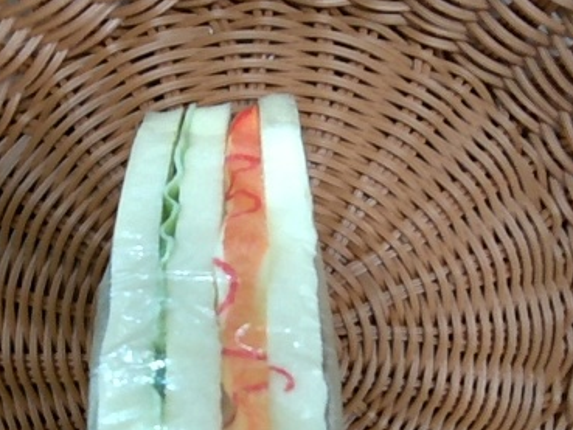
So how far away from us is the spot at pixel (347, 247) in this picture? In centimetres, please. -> 20.6
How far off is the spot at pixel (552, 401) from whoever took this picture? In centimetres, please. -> 21.6
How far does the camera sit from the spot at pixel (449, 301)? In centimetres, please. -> 21.2
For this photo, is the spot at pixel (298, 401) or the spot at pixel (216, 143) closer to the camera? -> spot at pixel (298, 401)
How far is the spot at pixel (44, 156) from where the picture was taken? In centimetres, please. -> 19.3
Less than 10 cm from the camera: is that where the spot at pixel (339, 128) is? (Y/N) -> N
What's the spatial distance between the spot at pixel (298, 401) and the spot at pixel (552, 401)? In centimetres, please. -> 13.0
